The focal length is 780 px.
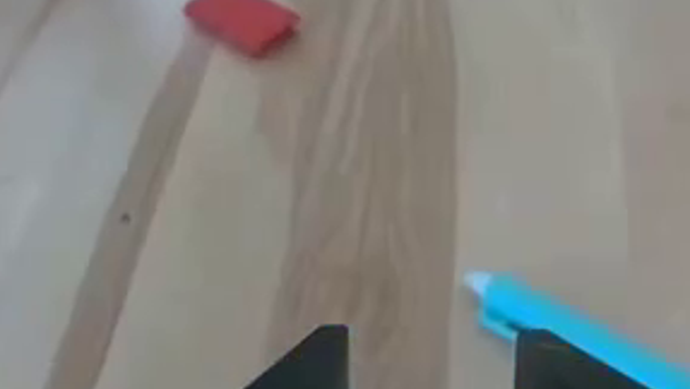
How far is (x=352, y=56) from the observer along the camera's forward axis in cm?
26.0

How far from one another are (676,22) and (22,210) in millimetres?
210

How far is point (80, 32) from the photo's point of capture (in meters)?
0.307

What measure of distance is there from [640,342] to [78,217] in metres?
0.165

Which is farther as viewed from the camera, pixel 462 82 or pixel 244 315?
pixel 462 82

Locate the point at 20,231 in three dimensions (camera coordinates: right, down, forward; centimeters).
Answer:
(-10.0, 1.2, 24.3)

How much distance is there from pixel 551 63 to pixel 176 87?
12.5 cm

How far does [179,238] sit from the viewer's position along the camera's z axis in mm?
225

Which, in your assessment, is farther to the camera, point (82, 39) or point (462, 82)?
point (82, 39)

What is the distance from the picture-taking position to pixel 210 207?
0.231 m

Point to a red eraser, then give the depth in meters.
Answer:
(241, 15), 0.281 meters

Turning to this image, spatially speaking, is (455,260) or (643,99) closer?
(455,260)

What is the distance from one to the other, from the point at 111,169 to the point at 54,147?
0.028 meters

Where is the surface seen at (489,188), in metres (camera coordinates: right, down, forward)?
(0.039, -0.001, 0.212)

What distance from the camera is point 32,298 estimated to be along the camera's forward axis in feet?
0.735

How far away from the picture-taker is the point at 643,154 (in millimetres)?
207

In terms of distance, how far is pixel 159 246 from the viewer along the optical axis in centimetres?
22.6

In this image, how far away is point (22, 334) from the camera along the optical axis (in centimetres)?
21.6
